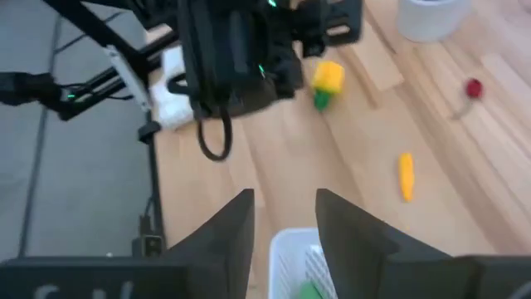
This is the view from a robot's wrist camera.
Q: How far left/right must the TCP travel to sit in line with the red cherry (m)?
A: right by 0.280 m
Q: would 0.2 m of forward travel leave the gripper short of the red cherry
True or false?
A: true
